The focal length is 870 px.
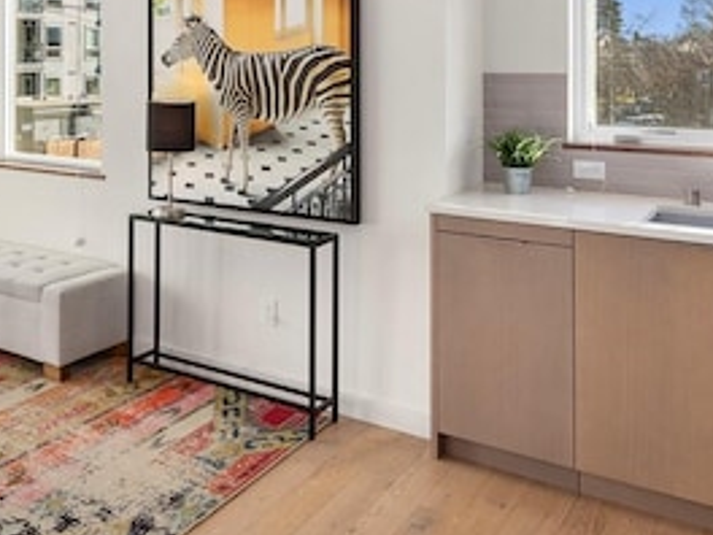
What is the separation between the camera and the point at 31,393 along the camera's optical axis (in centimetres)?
363

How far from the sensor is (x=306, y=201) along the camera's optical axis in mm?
3632

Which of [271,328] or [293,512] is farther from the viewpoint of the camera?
[271,328]

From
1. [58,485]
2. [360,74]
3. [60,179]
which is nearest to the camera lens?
[58,485]

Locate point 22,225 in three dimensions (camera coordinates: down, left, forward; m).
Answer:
(-0.22, 1.83, 4.54)

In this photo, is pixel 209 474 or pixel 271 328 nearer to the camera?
pixel 209 474

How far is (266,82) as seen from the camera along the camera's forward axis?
359 cm

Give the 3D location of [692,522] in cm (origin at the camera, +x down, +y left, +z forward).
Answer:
(78, -101, 312)

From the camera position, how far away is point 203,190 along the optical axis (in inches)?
152

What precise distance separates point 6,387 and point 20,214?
4.05ft

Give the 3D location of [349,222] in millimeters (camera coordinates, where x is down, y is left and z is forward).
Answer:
(-185, 40, 3562)

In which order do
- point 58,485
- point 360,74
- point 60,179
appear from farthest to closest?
point 60,179
point 360,74
point 58,485

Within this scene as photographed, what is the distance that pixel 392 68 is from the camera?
341 centimetres

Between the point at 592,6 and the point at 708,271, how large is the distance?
126 centimetres

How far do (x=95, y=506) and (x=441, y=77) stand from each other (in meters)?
1.96

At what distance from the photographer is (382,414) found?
12.0 feet

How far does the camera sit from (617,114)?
366 cm

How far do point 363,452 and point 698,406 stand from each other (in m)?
1.12

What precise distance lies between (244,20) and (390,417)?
1.73 m

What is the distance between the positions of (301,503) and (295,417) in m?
0.70

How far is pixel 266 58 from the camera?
11.7 ft

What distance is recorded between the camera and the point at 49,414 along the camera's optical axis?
3442 millimetres

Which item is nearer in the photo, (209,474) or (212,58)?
(209,474)
